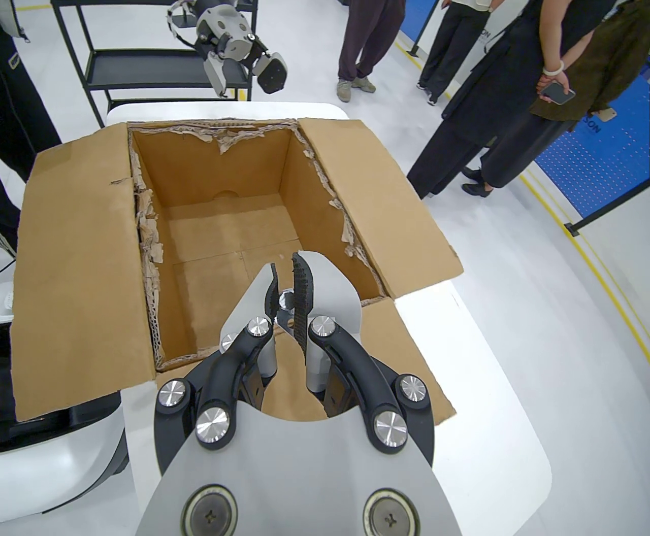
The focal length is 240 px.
[request] What is the Euclidean distance between pixel (278,82) and pixel (209,275) in inches?
[reply] 13.4 in.
[request] Give me the depth of pixel (209,275). I need it in inches.
[reply] 15.2 in.
[request] How far is pixel (222,257) from where the picture was taken in inches?
[reply] 15.9 in.
[request] Pixel (144,112) is how far from pixel (562,122) in inches?
[reply] 73.5 in.
[request] How far apart, point to point, are pixel (312,442) and pixel (222,257) in inches?
[reply] 15.1 in.
[request] Camera distance of pixel (278,82) in inches?
[reply] 15.6 in.
[request] Which one is more distant from the lens: pixel (144,112) or pixel (312,442)?
[reply] Pixel (144,112).
[request] Tell me if pixel (562,122) is beyond 78 in from the camera. Yes or no?
[reply] No.
